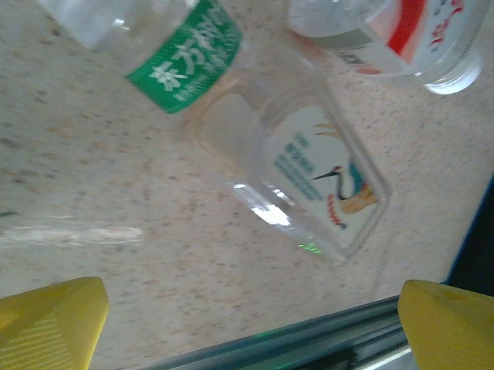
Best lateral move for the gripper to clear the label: right.
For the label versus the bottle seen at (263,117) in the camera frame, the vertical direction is up.
